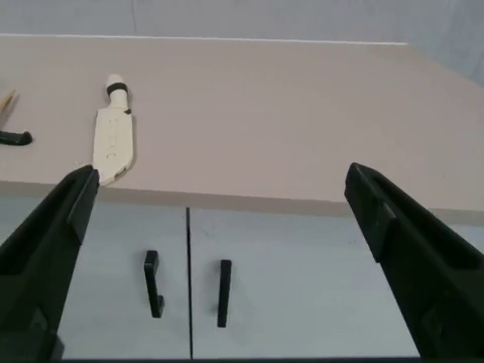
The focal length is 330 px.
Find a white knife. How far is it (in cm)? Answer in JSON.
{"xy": [113, 129], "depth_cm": 37.9}
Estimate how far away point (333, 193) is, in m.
0.32
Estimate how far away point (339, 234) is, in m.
0.35
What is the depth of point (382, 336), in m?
0.49
